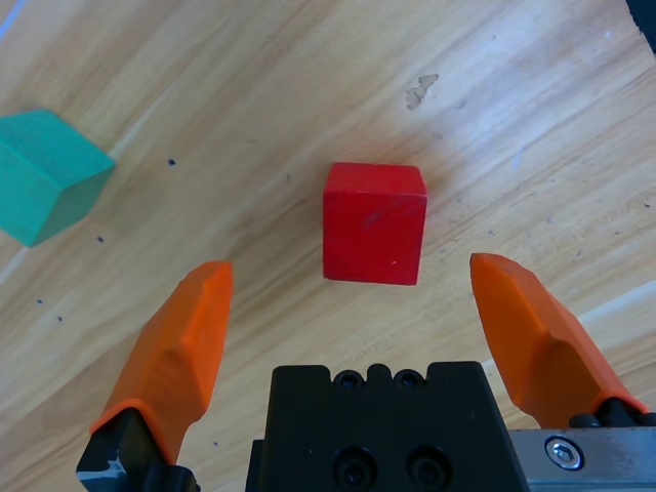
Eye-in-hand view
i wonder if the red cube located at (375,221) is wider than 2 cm Yes.
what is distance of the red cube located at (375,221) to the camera 15.7 cm.
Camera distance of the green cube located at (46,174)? The camera is 16.6 cm from the green cube located at (46,174).
